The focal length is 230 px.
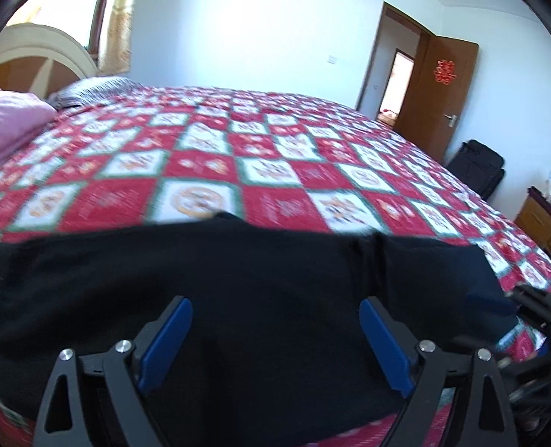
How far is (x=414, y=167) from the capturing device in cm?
56.2

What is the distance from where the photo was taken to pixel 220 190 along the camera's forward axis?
0.802ft

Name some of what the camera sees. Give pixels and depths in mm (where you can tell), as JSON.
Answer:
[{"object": "bed", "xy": [281, 168], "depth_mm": 333}, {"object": "black pants", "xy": [243, 299], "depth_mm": 135}, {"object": "red paper ornament", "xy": [445, 71]}, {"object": "door", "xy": [453, 105]}]

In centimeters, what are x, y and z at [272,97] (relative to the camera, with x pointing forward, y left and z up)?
(106.9, 1.3, 66.5)

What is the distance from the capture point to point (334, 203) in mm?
277

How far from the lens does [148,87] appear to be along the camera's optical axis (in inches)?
41.35

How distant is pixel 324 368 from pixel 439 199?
18.18 inches

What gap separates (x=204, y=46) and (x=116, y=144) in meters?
2.071

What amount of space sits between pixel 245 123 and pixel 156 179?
0.341 metres

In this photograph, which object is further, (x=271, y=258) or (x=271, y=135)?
(x=271, y=135)

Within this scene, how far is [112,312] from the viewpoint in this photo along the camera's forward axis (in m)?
0.105

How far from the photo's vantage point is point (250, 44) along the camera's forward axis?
5.566ft

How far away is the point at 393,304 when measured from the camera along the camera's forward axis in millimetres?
149

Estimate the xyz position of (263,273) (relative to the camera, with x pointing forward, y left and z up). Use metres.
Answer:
(0.150, 0.008, -0.034)

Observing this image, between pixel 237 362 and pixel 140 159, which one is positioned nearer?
pixel 237 362

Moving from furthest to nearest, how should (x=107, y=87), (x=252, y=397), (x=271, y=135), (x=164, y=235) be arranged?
(x=107, y=87)
(x=271, y=135)
(x=164, y=235)
(x=252, y=397)

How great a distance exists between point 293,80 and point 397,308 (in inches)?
94.93

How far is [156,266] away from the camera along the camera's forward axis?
132mm
